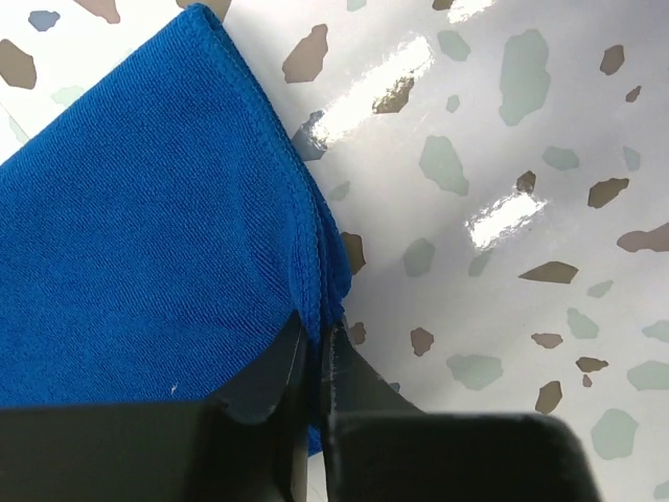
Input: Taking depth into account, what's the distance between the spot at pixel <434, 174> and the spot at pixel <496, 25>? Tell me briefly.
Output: 48 millimetres or so.
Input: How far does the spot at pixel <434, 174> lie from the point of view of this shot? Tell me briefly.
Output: It's 137 millimetres away.
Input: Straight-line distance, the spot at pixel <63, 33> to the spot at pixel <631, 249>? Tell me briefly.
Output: Approximately 210 millimetres.
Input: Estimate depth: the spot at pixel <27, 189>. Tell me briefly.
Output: I'd estimate 141 millimetres.
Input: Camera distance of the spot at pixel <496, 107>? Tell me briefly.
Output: The depth is 130 millimetres.
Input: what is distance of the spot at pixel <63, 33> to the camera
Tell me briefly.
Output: The depth is 143 millimetres.
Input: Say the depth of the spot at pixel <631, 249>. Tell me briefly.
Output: That's 134 millimetres.
